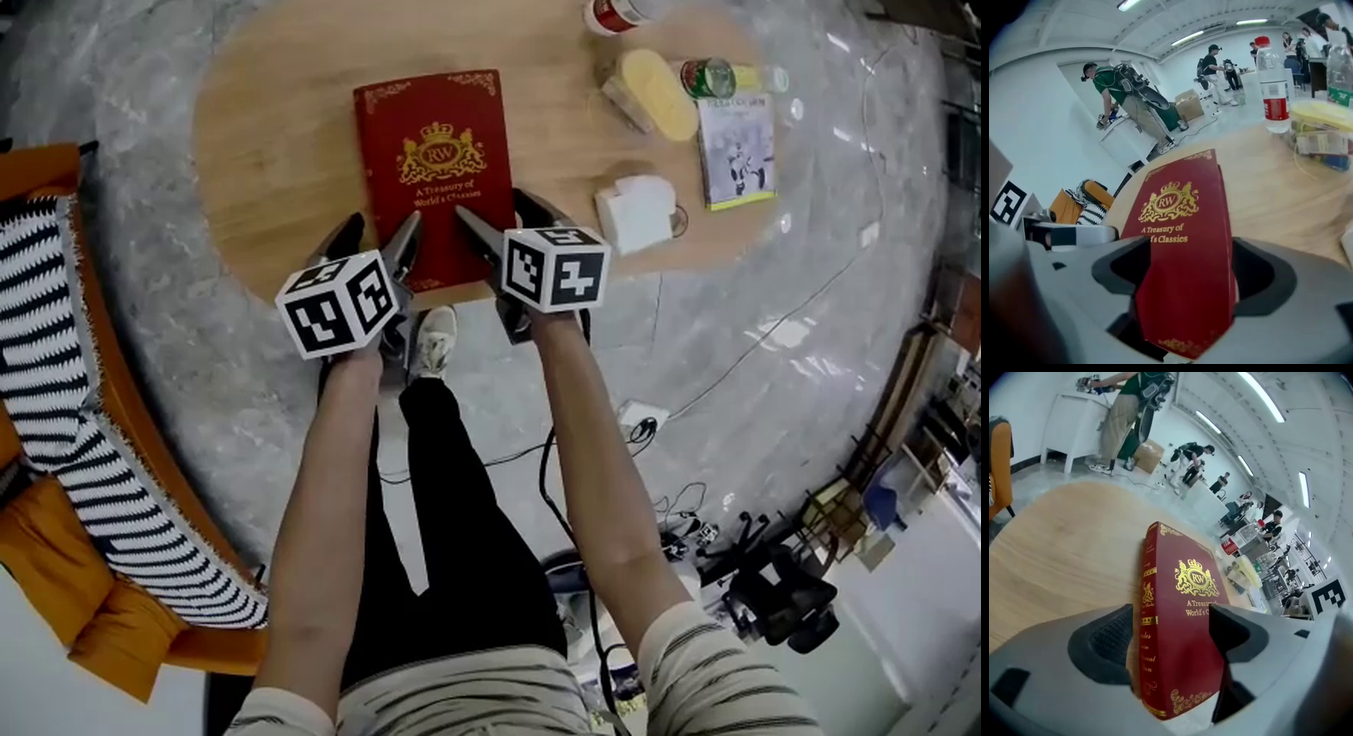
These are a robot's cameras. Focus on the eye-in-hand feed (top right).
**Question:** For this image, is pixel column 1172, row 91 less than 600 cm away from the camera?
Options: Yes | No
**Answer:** Yes

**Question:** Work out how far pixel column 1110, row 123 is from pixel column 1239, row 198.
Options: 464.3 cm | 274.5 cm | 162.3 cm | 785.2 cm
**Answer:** 162.3 cm

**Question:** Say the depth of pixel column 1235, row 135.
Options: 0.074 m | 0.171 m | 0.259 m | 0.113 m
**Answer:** 0.259 m

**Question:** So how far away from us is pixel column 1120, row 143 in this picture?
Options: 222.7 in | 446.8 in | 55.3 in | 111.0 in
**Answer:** 55.3 in

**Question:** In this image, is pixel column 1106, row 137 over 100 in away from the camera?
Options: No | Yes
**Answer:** No

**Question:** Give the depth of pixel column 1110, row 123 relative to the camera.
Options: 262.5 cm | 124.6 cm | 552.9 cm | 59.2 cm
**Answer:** 124.6 cm

